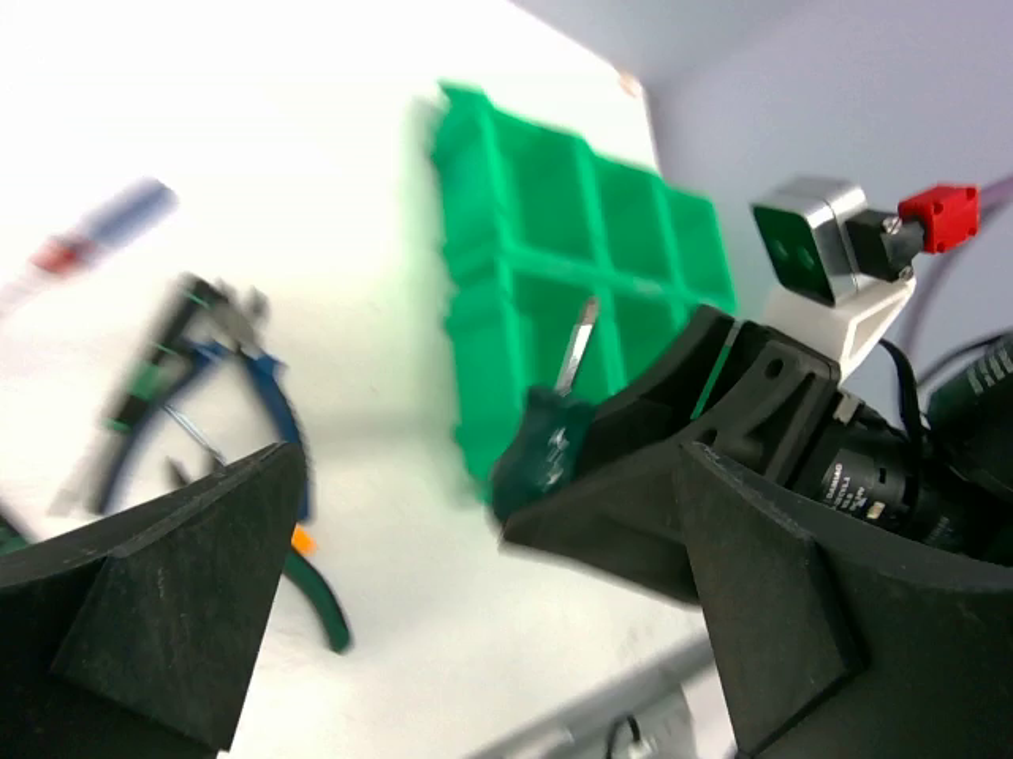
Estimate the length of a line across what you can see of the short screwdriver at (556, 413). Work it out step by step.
Real size ≈ 2.7 cm
Edges: (526, 400), (588, 428)
Apparent size = sqrt((588 - 526)^2 + (428 - 400)^2) = 68 px
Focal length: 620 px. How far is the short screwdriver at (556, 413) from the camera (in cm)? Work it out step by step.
Distance = focal length * real size / apparent size = 620 * 2.7 / 68 = 24.6 cm
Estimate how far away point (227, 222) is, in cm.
40.3
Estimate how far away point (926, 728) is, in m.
0.065
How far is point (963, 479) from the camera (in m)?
0.242
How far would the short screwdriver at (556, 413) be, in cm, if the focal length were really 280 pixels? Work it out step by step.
Distance = focal length * real size / apparent size = 280 * 2.7 / 68 = 11.1 cm
